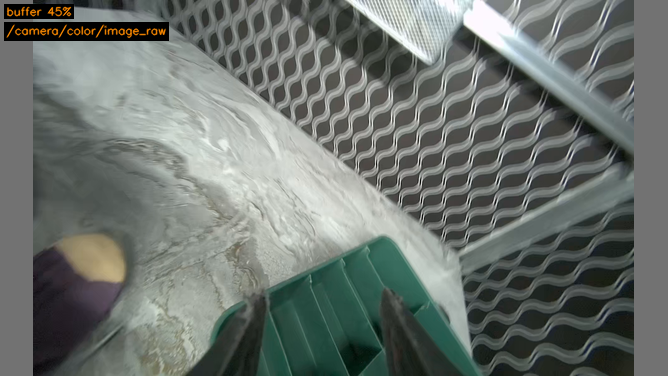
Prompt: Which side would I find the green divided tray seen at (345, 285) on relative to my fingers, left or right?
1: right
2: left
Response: 1

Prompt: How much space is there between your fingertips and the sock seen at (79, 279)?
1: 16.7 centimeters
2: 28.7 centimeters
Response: 2

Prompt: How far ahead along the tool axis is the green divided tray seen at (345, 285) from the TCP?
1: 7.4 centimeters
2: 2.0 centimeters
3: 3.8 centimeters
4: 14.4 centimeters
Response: 4

